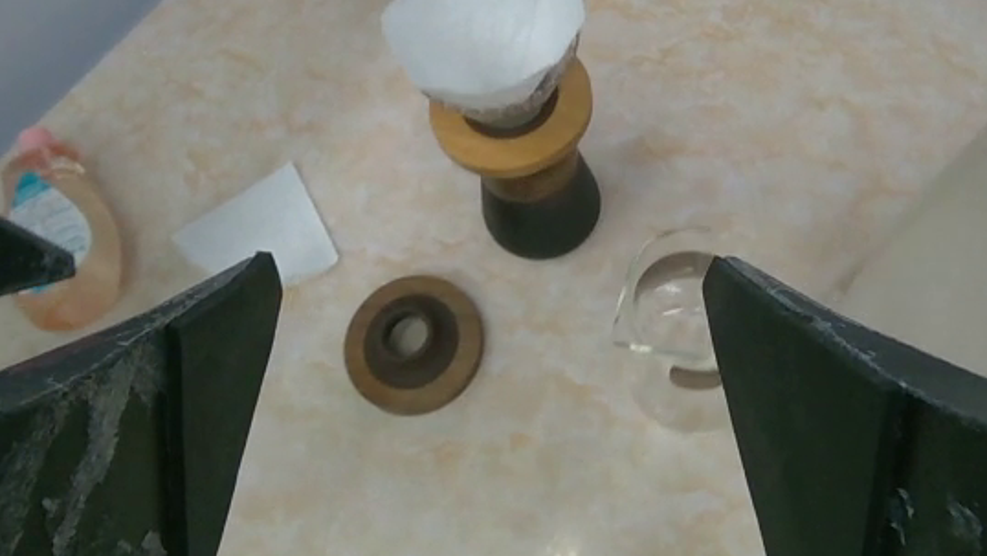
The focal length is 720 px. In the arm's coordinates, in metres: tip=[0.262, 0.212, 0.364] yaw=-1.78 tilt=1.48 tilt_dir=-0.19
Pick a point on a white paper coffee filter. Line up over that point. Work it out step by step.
White paper coffee filter: pixel (487, 17)
Going straight down, the gripper lands at: (597, 534)
Offset right in the image: about -0.027 m
Offset up in the image: about 0.209 m
Image right, in the arm's axes = (cos(yaw), sin(yaw)) = (cos(-1.78), sin(-1.78)) = (-0.208, -0.978)
Image up, in the arm's axes = (-sin(yaw), cos(yaw)) = (0.978, -0.208)
Move = offset right * image right + offset up * image up = -0.027 * (-0.208, -0.978) + 0.209 * (0.978, -0.208) = (0.210, -0.017) m
Target = tip + move = (0.262, 0.212) + (0.210, -0.017) = (0.472, 0.195) m
Length of the move = sqrt(0.210^2 + (-0.017)^2) = 0.211 m
Lined up to begin with (within 0.02 m)? 0.211 >= 0.02, so no
